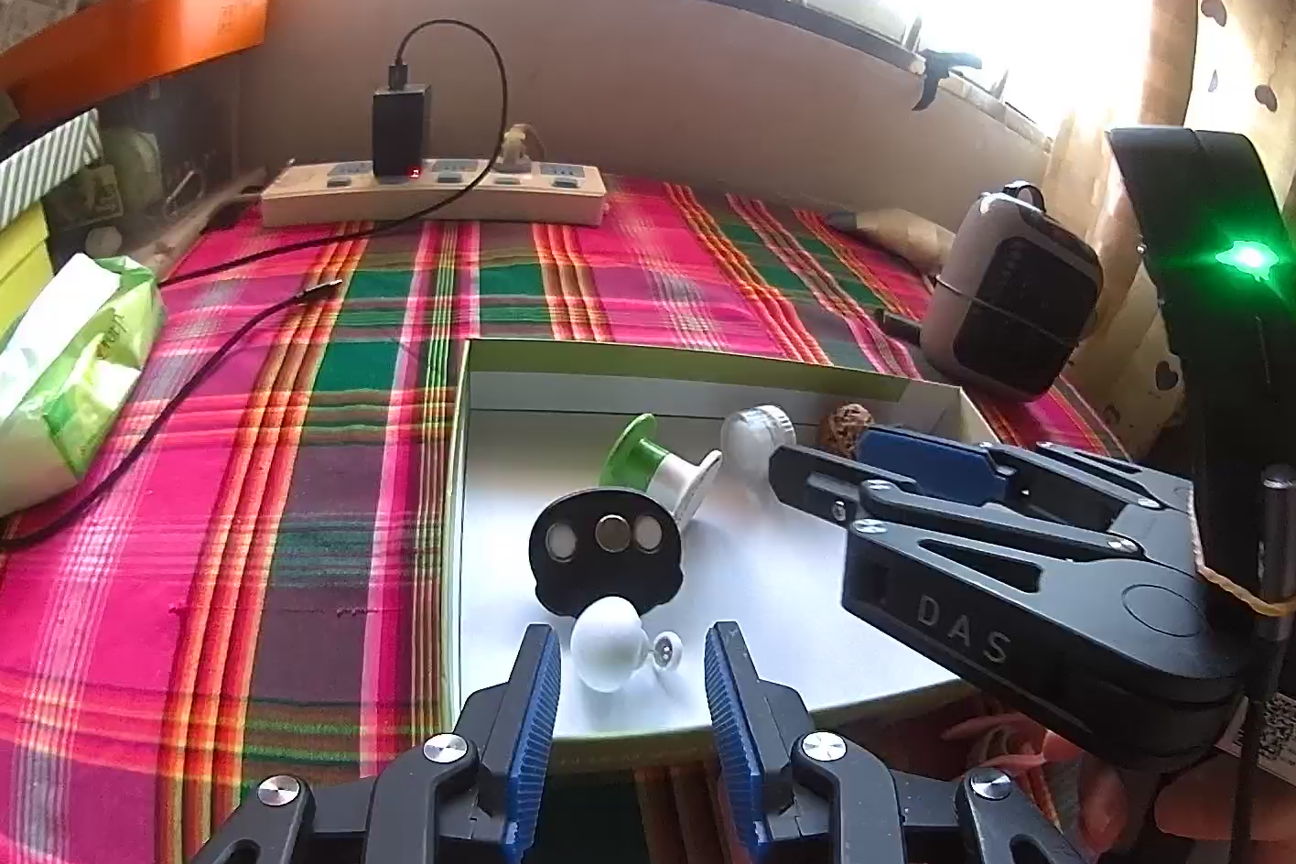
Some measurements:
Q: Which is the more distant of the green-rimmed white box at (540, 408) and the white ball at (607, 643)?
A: green-rimmed white box
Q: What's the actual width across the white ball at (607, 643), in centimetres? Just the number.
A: 2.0
